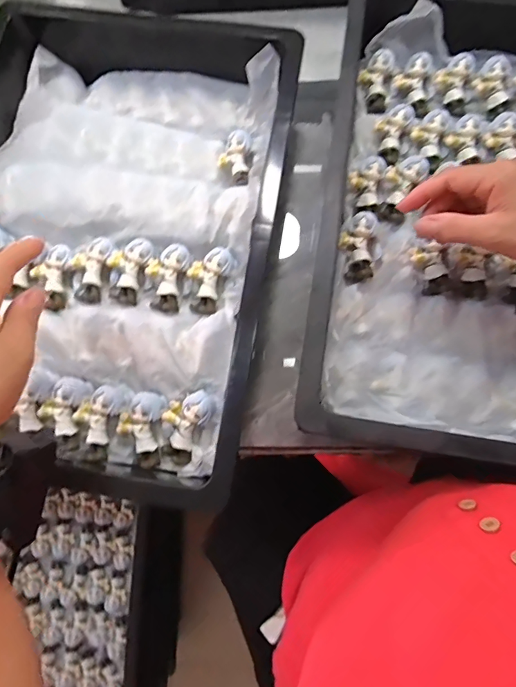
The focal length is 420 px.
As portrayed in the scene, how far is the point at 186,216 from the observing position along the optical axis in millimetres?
402

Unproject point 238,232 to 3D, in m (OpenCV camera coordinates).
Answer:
(-0.018, -0.104, 0.397)

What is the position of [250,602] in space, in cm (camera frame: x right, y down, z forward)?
(-1.0, 32.1, 52.4)

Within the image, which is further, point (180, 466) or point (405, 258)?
point (405, 258)

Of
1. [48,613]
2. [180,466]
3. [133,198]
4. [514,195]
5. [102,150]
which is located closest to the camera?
[514,195]

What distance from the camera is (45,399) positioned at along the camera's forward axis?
363mm

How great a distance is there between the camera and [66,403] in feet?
1.174

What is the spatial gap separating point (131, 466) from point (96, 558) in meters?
0.495

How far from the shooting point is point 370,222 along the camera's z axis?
1.306 ft

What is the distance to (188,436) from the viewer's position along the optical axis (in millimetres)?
355

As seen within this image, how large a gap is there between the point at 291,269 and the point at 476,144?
219mm

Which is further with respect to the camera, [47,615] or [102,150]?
[47,615]

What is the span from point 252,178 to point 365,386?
220 mm

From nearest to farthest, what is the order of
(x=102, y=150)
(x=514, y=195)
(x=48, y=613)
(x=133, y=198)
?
(x=514, y=195), (x=133, y=198), (x=102, y=150), (x=48, y=613)

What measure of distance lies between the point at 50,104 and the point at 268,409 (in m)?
0.397

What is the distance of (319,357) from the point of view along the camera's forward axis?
0.345 metres

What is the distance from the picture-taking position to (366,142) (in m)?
0.446

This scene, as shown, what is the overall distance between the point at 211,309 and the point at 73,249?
14.8cm

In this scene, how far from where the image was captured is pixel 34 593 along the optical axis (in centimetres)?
73.7

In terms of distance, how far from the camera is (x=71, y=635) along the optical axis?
73.0cm

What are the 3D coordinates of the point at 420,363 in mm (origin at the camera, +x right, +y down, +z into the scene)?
(147, 18, 383)

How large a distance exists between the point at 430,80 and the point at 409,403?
1.129 ft

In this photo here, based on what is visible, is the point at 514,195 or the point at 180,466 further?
the point at 180,466
